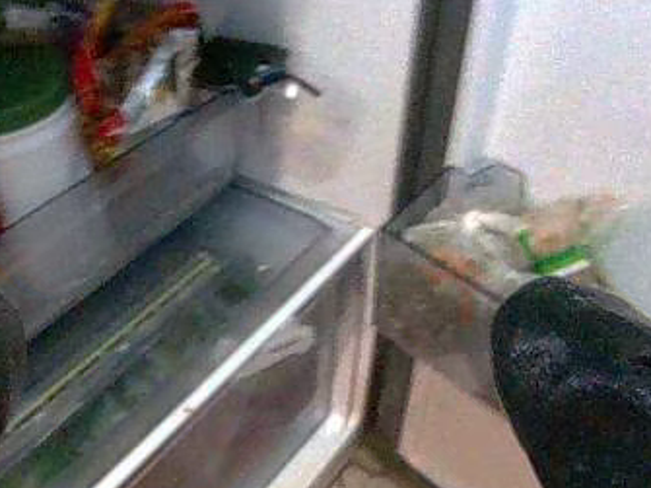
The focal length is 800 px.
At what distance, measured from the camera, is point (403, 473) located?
0.846 meters

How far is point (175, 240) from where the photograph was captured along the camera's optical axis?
2.165 ft

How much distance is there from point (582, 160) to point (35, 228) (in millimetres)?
360

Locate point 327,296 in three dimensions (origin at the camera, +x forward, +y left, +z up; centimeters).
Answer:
(66.5, 0.0, -4.3)

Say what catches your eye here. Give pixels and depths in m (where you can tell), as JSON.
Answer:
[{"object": "green lid", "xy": [16, 86], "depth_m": 0.489}, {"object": "low door bin", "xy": [482, 244], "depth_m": 0.508}, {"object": "clear crisper drawer", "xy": [168, 391]}]

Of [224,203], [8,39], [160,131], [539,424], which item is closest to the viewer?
[539,424]

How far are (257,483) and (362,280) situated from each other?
0.739 feet

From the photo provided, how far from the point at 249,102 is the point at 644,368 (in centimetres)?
59.5

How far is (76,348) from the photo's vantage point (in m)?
0.565

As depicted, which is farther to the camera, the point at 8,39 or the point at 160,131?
the point at 160,131

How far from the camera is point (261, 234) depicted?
0.685m

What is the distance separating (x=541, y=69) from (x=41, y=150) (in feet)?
1.049

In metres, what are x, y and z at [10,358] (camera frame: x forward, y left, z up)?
(0.092, 0.038, -0.014)

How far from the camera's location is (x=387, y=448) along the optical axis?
843 mm

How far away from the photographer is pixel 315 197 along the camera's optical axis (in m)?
0.692

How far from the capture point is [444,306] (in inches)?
20.40

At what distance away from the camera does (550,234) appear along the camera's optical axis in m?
0.520

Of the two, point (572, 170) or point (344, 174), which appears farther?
point (344, 174)
